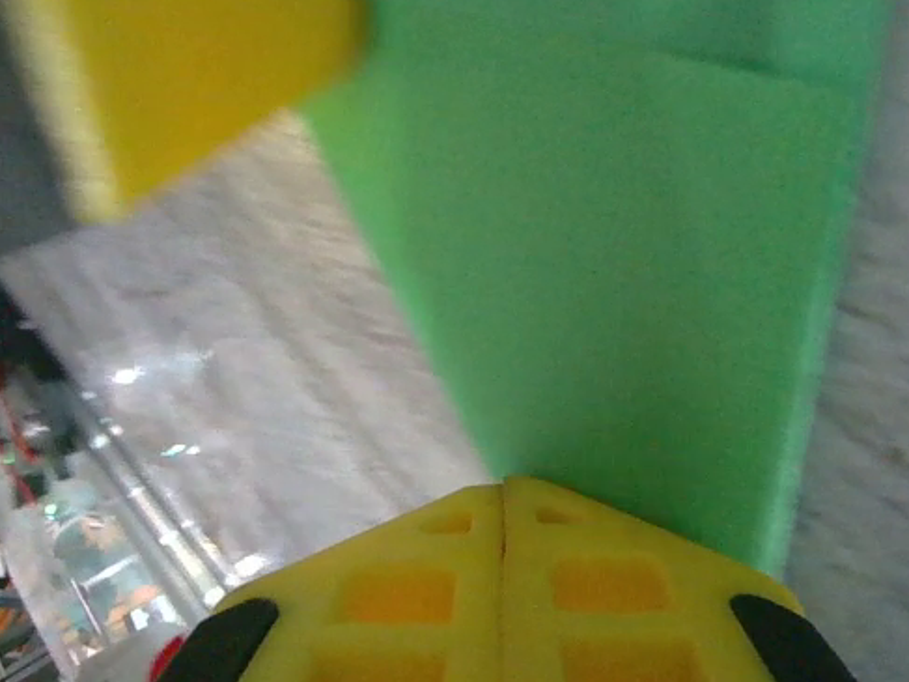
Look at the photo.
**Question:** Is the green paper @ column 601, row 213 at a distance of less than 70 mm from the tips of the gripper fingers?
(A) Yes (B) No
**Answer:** A

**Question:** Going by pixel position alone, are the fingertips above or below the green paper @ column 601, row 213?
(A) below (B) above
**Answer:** A

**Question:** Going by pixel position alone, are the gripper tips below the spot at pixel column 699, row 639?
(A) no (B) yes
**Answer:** A

